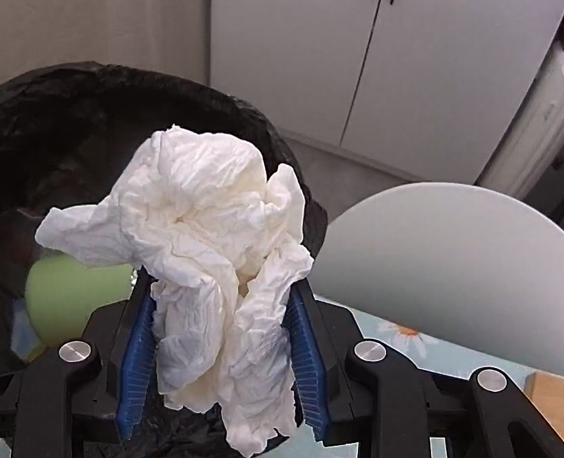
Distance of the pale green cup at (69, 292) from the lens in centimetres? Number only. 22.9
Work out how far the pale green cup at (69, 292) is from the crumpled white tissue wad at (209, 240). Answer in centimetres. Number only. 16.6
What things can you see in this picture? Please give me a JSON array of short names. ["crumpled white tissue", "black gripper with blue pads", "black bin liner", "pale green object", "white chair back", "light blue floral tablecloth", "white cupboard doors"]
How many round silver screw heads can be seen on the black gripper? Three round silver screw heads can be seen on the gripper.
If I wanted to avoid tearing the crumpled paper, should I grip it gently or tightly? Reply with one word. Gently
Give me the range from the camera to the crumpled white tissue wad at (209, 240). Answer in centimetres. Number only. 10.8
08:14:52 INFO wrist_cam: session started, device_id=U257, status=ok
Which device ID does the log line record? The log line records the device ID U257.
